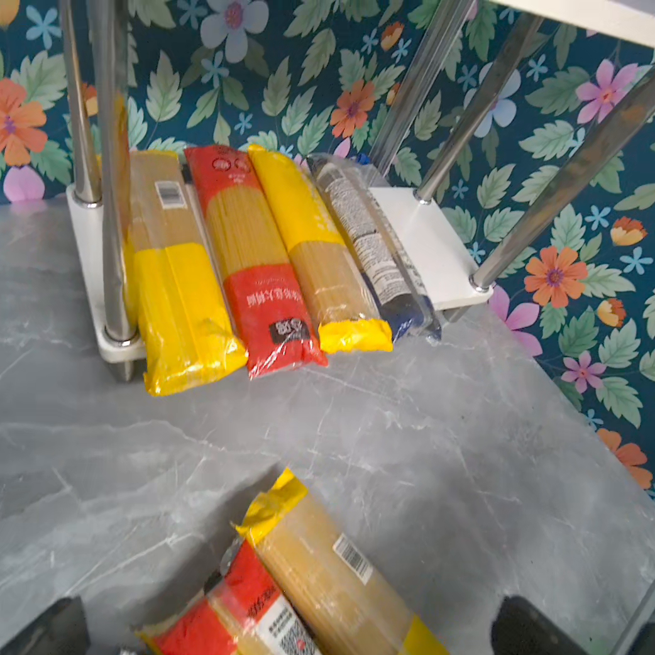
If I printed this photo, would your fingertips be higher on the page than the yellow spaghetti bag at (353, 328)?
no
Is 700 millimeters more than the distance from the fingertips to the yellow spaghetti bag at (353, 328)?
yes
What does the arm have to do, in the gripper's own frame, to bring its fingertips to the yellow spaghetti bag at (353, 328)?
right: 54 millimeters, then down: 58 millimeters, then forward: 329 millimeters
